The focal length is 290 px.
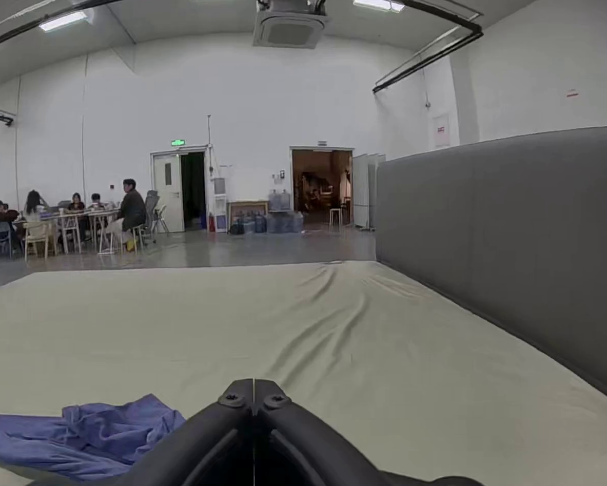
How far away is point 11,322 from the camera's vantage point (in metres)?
0.59

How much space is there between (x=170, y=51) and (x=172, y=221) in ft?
14.91

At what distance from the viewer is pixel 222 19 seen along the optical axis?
550.9cm

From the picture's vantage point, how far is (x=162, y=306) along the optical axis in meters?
0.86

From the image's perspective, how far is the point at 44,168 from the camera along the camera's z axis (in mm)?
5509

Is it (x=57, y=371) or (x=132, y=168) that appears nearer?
(x=57, y=371)

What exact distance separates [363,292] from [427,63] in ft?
20.08

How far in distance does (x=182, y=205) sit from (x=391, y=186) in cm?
650.5

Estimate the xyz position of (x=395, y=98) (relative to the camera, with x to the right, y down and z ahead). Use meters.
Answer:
(2.695, -4.002, 7.418)

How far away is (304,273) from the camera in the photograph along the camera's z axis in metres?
1.29

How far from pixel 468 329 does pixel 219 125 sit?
7.06 meters

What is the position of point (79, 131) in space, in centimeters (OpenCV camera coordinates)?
(-564.6, -303.2, 565.0)

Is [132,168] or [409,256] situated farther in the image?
[132,168]

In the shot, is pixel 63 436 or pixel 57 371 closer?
pixel 63 436

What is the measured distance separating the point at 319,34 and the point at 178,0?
3.55 meters

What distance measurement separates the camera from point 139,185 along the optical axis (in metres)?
6.31

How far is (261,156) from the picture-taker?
22.682 feet

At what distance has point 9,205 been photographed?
208.67 inches

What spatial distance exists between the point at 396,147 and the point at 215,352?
810.0 cm

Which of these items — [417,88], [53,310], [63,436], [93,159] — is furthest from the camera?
[417,88]

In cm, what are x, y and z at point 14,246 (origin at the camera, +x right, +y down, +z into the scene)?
(-571.9, -0.5, 384.8)

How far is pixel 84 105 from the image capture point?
18.280 ft

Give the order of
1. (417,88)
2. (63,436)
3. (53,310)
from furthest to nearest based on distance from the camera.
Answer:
(417,88), (53,310), (63,436)
